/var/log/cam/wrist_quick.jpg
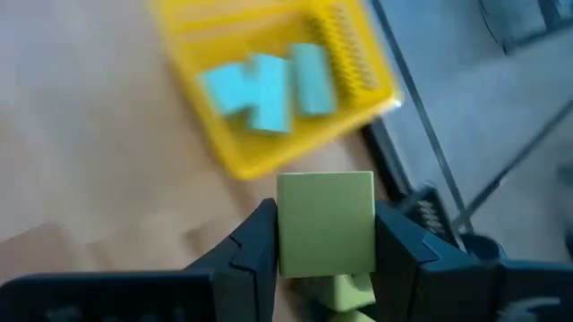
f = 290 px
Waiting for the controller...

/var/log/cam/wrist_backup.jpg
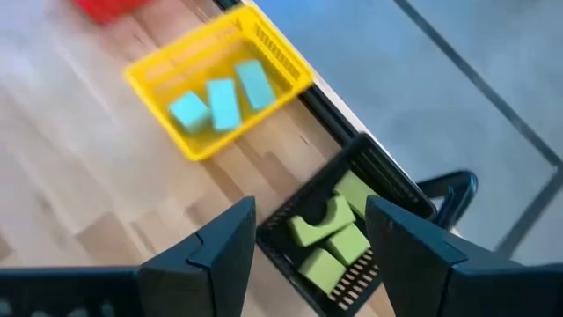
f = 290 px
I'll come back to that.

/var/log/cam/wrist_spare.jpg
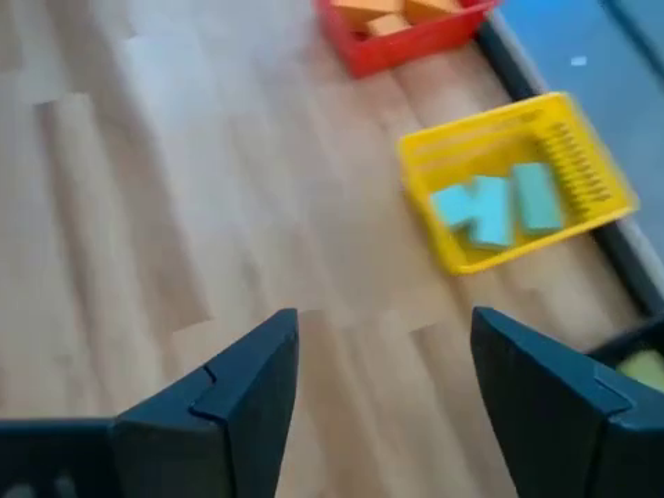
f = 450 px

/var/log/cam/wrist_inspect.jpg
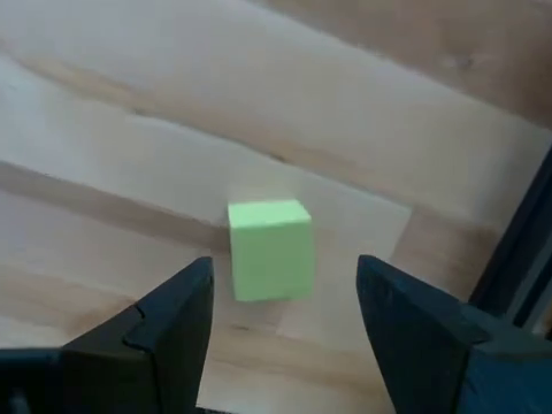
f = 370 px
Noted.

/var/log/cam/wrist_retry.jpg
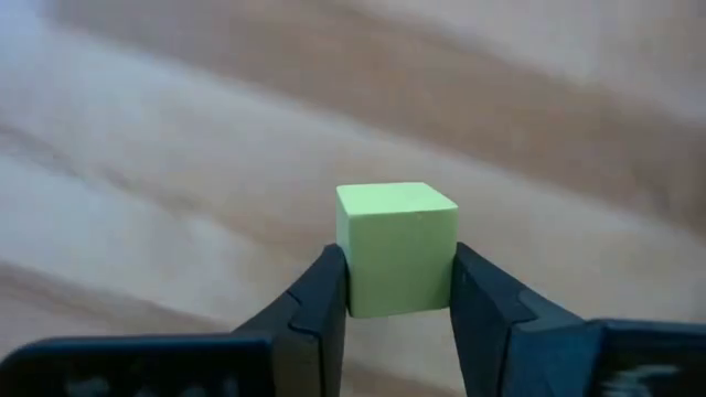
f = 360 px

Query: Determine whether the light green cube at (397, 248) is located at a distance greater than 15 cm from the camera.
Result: no
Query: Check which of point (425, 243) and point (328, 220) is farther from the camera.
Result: point (328, 220)
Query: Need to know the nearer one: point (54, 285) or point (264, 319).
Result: point (264, 319)
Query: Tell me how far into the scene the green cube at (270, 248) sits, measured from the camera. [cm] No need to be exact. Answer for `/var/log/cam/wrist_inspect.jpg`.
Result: 14 cm
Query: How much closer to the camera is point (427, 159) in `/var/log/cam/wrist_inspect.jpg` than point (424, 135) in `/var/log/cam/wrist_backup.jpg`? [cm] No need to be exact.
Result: 120 cm
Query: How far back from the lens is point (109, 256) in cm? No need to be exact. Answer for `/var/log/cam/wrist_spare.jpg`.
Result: 35 cm
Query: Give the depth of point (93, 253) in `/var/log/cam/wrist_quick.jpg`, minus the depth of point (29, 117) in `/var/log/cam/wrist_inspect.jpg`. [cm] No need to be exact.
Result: 3 cm
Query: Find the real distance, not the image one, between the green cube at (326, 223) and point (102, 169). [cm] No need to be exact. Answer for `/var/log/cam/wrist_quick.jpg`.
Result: 16 cm
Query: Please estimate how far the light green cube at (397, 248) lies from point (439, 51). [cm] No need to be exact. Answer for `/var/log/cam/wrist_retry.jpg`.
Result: 8 cm
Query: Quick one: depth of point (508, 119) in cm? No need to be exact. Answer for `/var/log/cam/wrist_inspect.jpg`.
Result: 16 cm
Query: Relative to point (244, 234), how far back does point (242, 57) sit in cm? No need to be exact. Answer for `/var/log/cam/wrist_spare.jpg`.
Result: 6 cm
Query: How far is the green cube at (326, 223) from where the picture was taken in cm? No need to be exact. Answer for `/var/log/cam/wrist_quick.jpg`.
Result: 9 cm
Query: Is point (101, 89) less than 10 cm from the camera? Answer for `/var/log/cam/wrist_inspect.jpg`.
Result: no
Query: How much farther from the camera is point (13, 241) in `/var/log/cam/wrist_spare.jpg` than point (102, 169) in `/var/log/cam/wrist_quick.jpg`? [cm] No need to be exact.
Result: 17 cm
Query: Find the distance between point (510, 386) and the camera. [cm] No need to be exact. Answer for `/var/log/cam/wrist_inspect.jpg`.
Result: 5 cm
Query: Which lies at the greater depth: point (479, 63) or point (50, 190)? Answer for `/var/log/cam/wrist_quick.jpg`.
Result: point (479, 63)
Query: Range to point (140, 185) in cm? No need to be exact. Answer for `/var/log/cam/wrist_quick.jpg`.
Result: 19 cm
